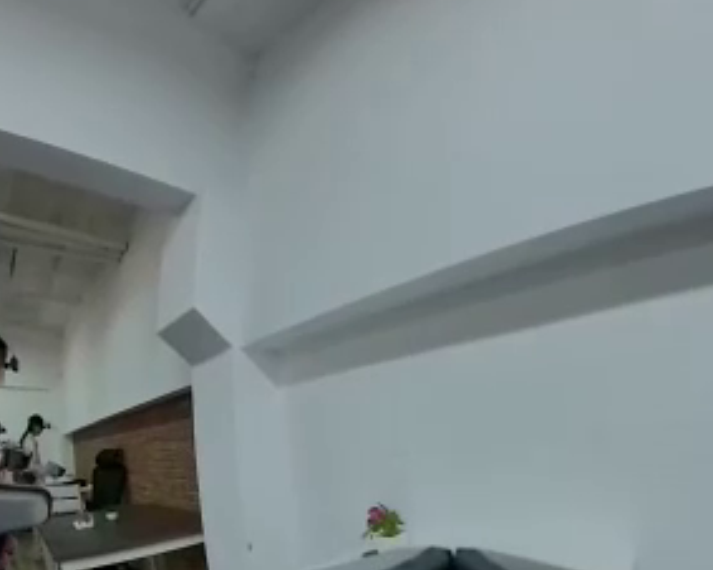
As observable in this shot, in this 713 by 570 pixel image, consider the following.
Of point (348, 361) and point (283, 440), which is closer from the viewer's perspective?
point (348, 361)

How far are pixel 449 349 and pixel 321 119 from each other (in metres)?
0.996

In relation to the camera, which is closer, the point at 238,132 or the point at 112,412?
the point at 238,132

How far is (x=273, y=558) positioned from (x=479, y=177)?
147.3cm

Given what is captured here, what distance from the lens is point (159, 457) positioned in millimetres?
2444

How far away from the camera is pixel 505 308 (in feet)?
3.098

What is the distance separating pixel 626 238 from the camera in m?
0.760

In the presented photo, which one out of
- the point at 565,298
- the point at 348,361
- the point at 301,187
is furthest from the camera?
the point at 301,187

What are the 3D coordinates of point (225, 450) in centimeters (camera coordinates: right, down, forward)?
(-53.1, 61.4, 140.4)

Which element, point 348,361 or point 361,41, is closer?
point 348,361

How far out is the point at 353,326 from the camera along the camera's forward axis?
1318mm

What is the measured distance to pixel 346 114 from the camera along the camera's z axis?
1.359 meters

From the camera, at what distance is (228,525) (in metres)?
1.318

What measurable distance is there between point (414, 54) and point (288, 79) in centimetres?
78.7

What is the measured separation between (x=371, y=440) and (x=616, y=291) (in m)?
0.846

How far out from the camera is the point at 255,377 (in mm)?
1505

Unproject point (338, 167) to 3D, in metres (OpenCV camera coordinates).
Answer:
(-0.065, -0.390, 1.302)

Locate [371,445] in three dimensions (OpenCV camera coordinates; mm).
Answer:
(34, 505, 1148)

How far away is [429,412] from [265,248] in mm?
886

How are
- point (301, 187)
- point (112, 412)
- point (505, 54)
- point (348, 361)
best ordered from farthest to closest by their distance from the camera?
point (112, 412)
point (301, 187)
point (348, 361)
point (505, 54)

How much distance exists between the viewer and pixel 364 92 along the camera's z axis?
1.328m

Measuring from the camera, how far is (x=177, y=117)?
1.715 m

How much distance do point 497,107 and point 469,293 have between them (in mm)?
503
